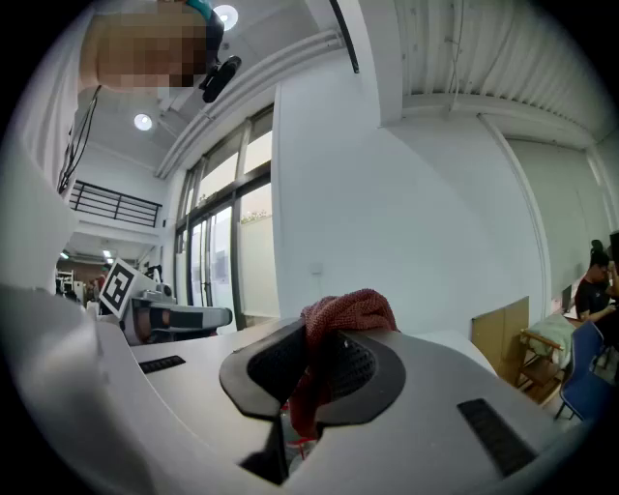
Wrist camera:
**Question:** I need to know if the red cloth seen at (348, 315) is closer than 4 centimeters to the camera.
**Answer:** No.

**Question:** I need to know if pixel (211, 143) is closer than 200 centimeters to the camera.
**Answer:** No.

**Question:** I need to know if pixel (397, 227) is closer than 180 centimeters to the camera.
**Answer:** Yes.

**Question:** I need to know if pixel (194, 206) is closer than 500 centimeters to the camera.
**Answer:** Yes.

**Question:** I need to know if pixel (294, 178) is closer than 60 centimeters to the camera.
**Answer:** No.

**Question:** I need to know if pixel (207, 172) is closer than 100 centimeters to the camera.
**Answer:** No.

